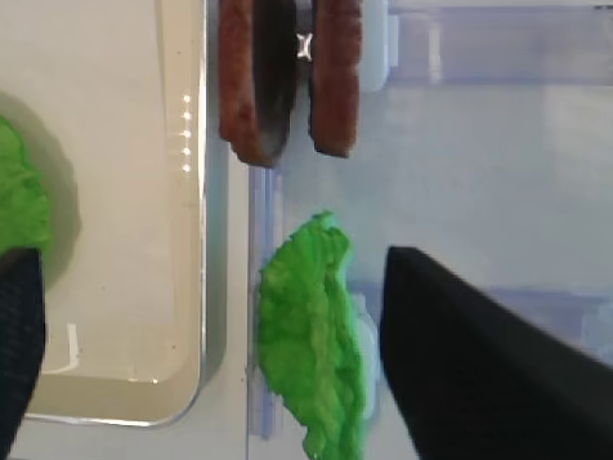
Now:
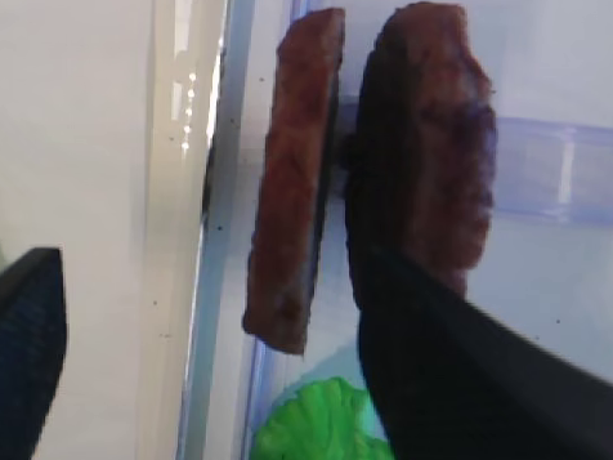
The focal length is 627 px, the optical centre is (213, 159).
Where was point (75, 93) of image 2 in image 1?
[105, 25]
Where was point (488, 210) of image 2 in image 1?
[359, 20]
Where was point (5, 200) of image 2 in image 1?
[61, 111]
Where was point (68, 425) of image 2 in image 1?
[122, 282]
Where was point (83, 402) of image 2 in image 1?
[131, 263]
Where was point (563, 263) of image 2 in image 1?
[493, 117]
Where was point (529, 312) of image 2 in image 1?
[471, 160]
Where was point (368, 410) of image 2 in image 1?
[330, 217]
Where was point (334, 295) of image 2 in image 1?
[314, 162]
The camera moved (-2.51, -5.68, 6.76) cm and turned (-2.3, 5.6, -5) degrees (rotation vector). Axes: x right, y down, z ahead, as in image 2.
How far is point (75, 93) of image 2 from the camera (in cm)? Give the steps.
In image 1: (105, 25)
Lens distortion: small
With the camera's turn undone = (105, 25) rotated by (2.3, -5.6, 5) degrees = (53, -17)
Parallax in y = -17 − 93 = -110 px
Pixels from centre = -17 − 159 = -176 px
Depth = (focal length × move down − pixels from centre × move ahead) ÷ parallax = (627 × (-5.68) − (-176) × 6.76) ÷ (-110) = (-3561.36 − (-1189.76)) ÷ (-110) = -2371.6 ÷ (-110) = 21.6 cm
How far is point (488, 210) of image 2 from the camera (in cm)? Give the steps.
In image 1: (359, 20)
Lens distortion: small
With the camera's turn undone = (359, 20) rotated by (2.3, -5.6, 5) degrees = (309, 7)
Parallax in y = 7 − 210 = -203 px
Pixels from centre = 7 − 159 = -152 px
Depth = (focal length × move down − pixels from centre × move ahead) ÷ parallax = (627 × (-5.68) − (-152) × 6.76) ÷ (-203) = (-3561.36 − (-1027.52)) ÷ (-203) = -2533.84 ÷ (-203) = 12.5 cm
